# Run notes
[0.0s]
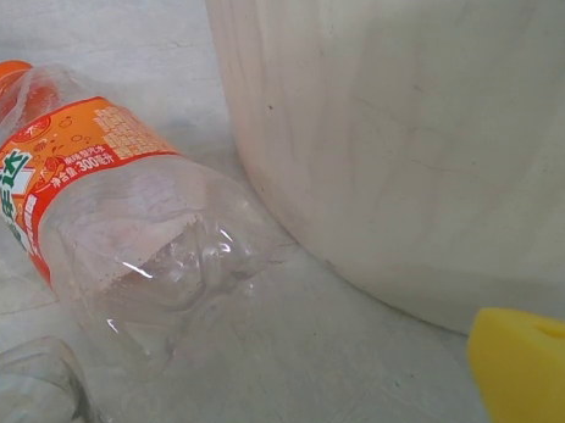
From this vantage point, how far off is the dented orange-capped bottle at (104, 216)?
13.3 centimeters.

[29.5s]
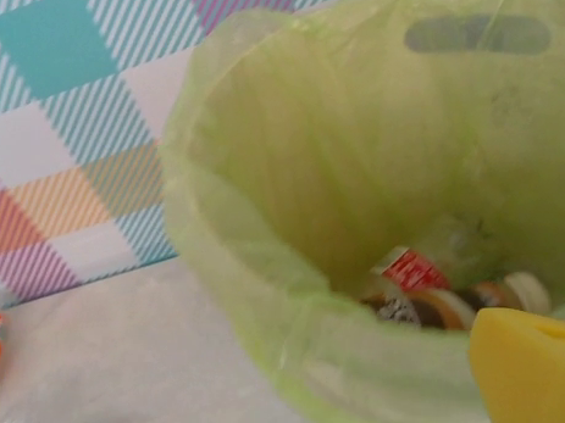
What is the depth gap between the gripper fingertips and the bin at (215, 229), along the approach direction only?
10.3 centimeters.

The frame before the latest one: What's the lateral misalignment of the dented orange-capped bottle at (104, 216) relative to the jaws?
3.4 centimeters to the left.

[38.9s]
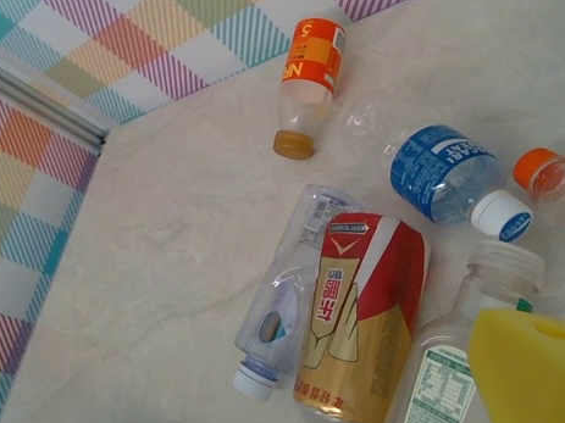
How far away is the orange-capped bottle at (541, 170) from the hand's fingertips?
30.3 centimeters.

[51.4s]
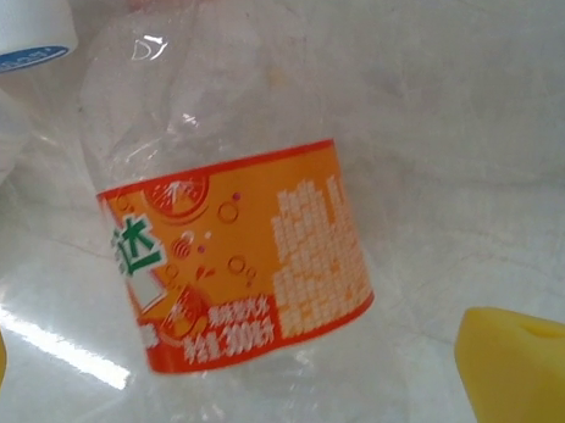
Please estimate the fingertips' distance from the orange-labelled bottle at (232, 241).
1.8 centimeters.

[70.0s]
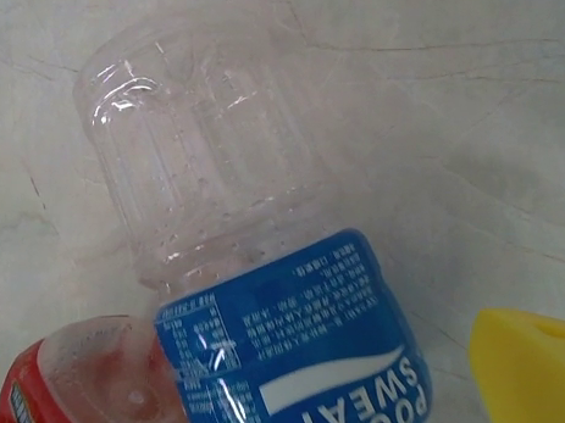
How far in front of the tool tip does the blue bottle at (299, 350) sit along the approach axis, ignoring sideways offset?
0.6 centimeters.

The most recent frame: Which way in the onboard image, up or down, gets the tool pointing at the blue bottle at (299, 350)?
Down.

